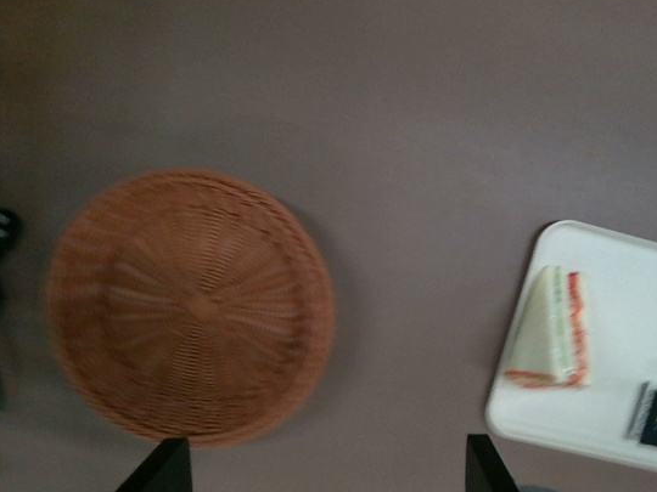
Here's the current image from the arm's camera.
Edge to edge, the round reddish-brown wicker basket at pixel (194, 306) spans 28.7 cm.
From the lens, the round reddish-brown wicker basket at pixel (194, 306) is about 51.9 cm away.
